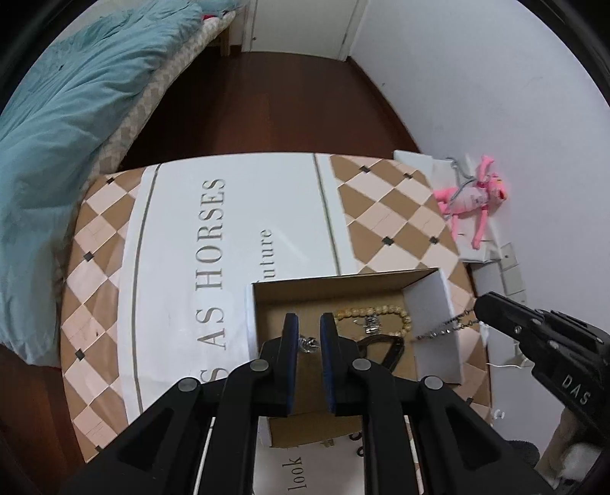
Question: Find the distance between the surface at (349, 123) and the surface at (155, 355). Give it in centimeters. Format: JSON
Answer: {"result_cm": 130.2}

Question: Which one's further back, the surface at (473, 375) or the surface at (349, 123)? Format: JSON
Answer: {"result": "surface at (349, 123)"}

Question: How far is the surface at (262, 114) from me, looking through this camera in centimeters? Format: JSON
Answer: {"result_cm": 101.1}

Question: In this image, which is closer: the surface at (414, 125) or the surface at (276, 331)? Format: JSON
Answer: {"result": "surface at (276, 331)"}

